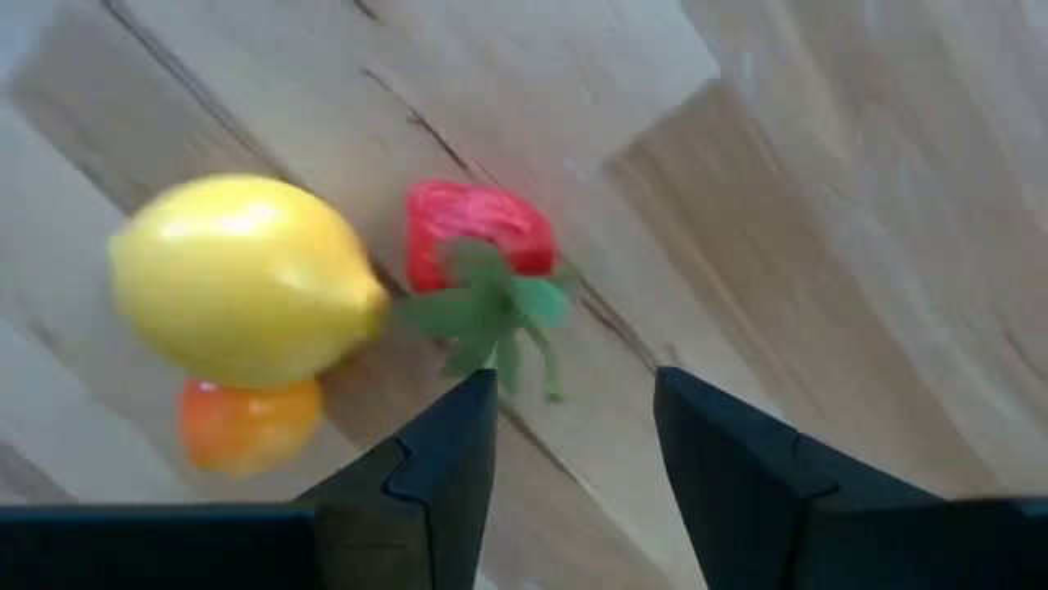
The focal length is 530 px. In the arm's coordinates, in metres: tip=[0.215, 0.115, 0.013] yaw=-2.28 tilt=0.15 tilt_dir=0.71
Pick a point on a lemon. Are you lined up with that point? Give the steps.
Lemon: at (243, 279)
Where the gripper would land: (594, 339)
Offset right in the image ~ -0.063 m
Offset up in the image ~ 0.023 m
Image right, in the arm's axes = (cos(yaw), sin(yaw)) = (cos(-2.28), sin(-2.28)) = (-0.651, -0.759)
Image up, in the arm's axes = (-sin(yaw), cos(yaw)) = (0.759, -0.651)
Move = offset right * image right + offset up * image up = -0.063 * (-0.651, -0.759) + 0.023 * (0.759, -0.651) = (0.058, 0.033) m
Goal = tip + move = (0.215, 0.115) + (0.058, 0.033) = (0.273, 0.148) m
Length of the move = sqrt(0.058**2 + 0.033**2) = 0.067 m
Lined up (within 0.02 m)? 0.067 >= 0.02, so no
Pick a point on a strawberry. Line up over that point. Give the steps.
Strawberry: at (475, 238)
Where the gripper would land: (594, 339)
Offset right in the image ~ -0.020 m
Offset up in the image ~ 0.031 m
Image right, in the arm's axes = (cos(yaw), sin(yaw)) = (cos(-2.28), sin(-2.28)) = (-0.651, -0.759)
Image up, in the arm's axes = (-sin(yaw), cos(yaw)) = (0.759, -0.651)
Move = offset right * image right + offset up * image up = -0.020 * (-0.651, -0.759) + 0.031 * (0.759, -0.651) = (0.037, -0.005) m
Goal = tip + move = (0.215, 0.115) + (0.037, -0.005) = (0.252, 0.110) m
Length of the move = sqrt(0.037**2 + (-0.005)**2) = 0.037 m
Lined up before the move (within 0.02 m)? 0.037 >= 0.02, so no
